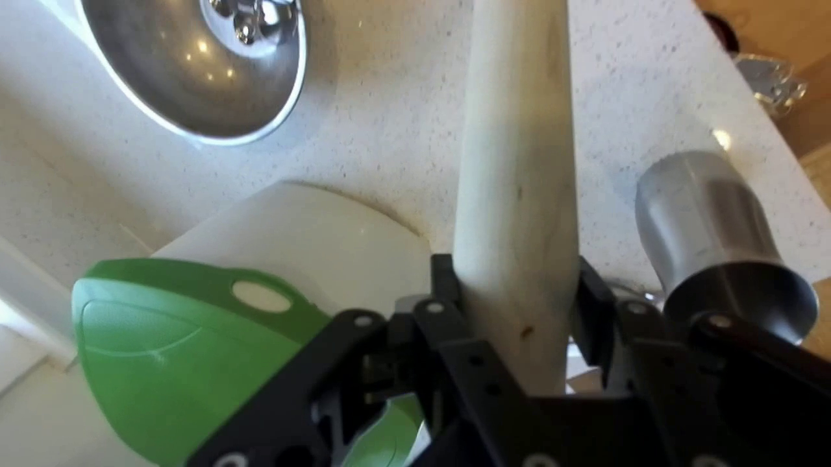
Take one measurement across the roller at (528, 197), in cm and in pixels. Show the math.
Physical size ≈ 3.8 cm
Edges: (457, 197), (576, 197)
Size in pixels = 576 − 457 = 119 px
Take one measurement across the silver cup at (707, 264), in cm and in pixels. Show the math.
Physical size ≈ 8.2 cm
Edges: (663, 291), (769, 227)
Size in pixels = √((769 − 663)² + (291 − 227)²) = 124 px
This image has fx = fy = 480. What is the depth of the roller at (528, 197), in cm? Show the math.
Depth = focal length × physical size ÷ size in pixels = 480 × 3.8 ÷ 119 = 15.3 cm
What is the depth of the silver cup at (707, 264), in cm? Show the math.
Depth = focal length × physical size ÷ size in pixels = 480 × 8.2 ÷ 124 = 31.7 cm
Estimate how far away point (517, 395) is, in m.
0.087
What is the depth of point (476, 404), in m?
0.084
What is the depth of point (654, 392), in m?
0.088
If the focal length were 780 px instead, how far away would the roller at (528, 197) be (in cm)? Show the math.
Depth = focal length × physical size ÷ size in pixels = 780 × 3.8 ÷ 119 = 24.9 cm
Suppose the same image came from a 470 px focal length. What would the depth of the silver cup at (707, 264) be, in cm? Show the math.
Depth = focal length × physical size ÷ size in pixels = 470 × 8.2 ÷ 124 = 31.1 cm
